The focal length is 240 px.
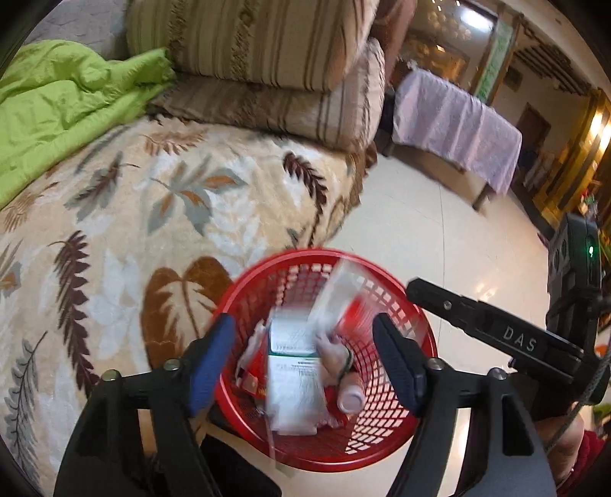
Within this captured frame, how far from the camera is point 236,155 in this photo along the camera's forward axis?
1.157 feet

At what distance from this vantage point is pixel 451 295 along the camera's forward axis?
0.431ft

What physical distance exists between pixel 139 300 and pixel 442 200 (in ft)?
5.539

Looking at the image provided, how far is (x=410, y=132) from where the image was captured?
4.666ft

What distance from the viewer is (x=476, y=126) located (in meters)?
1.113

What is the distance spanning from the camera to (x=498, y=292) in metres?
0.938

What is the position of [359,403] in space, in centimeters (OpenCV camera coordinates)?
(5.6, 15.4, 20.3)

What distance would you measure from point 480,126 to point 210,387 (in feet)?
6.122

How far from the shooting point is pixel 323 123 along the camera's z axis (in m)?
0.393

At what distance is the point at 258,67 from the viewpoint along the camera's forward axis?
1.226 ft

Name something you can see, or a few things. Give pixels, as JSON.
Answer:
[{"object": "white printed carton", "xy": [292, 379]}, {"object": "red mesh basket", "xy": [244, 283]}]

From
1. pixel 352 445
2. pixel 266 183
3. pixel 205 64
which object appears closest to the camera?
pixel 352 445

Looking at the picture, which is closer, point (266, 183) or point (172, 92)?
point (266, 183)

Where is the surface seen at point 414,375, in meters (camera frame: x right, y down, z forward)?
(0.038, 0.042, 0.068)

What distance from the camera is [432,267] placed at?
0.929 m

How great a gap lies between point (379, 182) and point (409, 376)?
4.517 feet

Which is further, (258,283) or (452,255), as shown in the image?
(452,255)

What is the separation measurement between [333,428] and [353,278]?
0.166 metres
